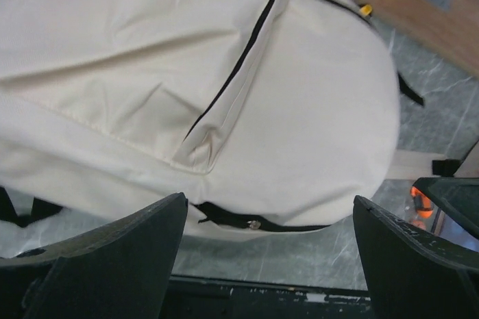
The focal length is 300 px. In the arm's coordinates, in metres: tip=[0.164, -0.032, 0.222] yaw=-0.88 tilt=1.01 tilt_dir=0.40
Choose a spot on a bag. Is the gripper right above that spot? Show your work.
Bag: at (220, 100)
Spot straight below the gripper: (216, 192)
Gap right in the image ~ -0.003 m
Gap up in the image ~ 0.076 m
Image right, in the arm's axes = (cos(yaw), sin(yaw)) = (cos(-0.88), sin(-0.88)) = (0.637, -0.771)
Image up, in the arm's axes = (-sin(yaw), cos(yaw)) = (0.771, 0.637)
Move = gap right * image right + gap up * image up = -0.003 * (0.637, -0.771) + 0.076 * (0.771, 0.637) = (0.057, 0.051) m
New position = tip + move = (0.164, -0.032) + (0.057, 0.051) = (0.221, 0.019) m
Length of the move = sqrt(0.057**2 + 0.051**2) = 0.076 m
Lined up (within 0.02 m)? 0.076 >= 0.02, so no
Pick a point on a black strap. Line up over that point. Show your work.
Black strap: at (244, 222)
Spot straight below the gripper: (216, 192)
Gap right in the image ~ 0.026 m
Gap up in the image ~ -0.027 m
Image right, in the arm's axes = (cos(yaw), sin(yaw)) = (cos(-0.88), sin(-0.88)) = (0.637, -0.771)
Image up, in the arm's axes = (-sin(yaw), cos(yaw)) = (0.771, 0.637)
Move = gap right * image right + gap up * image up = 0.026 * (0.637, -0.771) + (-0.027) * (0.771, 0.637) = (-0.004, -0.037) m
New position = tip + move = (0.164, -0.032) + (-0.004, -0.037) = (0.160, -0.069) m
Length of the move = sqrt((-0.004)**2 + (-0.037)**2) = 0.037 m
Lined up to begin with (within 0.02 m)? 0.037 >= 0.02, so no
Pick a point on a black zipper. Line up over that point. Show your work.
Black zipper: at (264, 14)
Spot straight below the gripper: (216, 192)
Gap right in the image ~ 0.038 m
Gap up in the image ~ 0.167 m
Image right, in the arm's axes = (cos(yaw), sin(yaw)) = (cos(-0.88), sin(-0.88)) = (0.637, -0.771)
Image up, in the arm's axes = (-sin(yaw), cos(yaw)) = (0.771, 0.637)
Move = gap right * image right + gap up * image up = 0.038 * (0.637, -0.771) + 0.167 * (0.771, 0.637) = (0.153, 0.077) m
New position = tip + move = (0.164, -0.032) + (0.153, 0.077) = (0.317, 0.045) m
Length of the move = sqrt(0.153**2 + 0.077**2) = 0.171 m
Lined up to begin with (within 0.02 m)? 0.171 >= 0.02, so no
